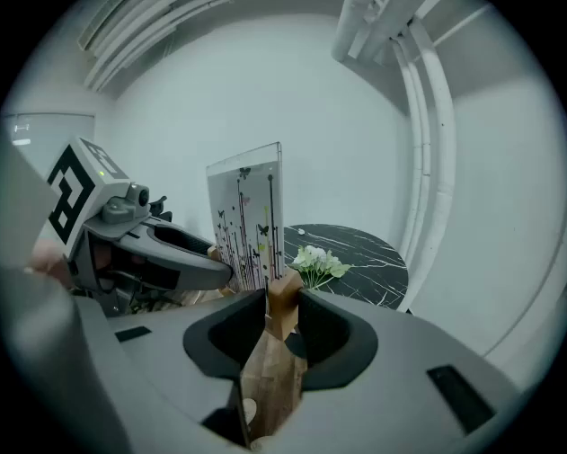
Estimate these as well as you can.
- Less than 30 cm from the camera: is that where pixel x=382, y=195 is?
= No.
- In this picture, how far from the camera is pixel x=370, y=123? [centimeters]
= 61.4
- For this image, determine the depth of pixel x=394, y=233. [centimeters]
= 80.0
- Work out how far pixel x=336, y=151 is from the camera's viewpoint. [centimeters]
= 72.0
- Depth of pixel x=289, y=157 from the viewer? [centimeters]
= 78.0
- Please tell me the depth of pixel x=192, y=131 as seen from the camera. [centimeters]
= 79.3
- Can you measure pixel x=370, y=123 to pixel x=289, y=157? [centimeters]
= 55.2
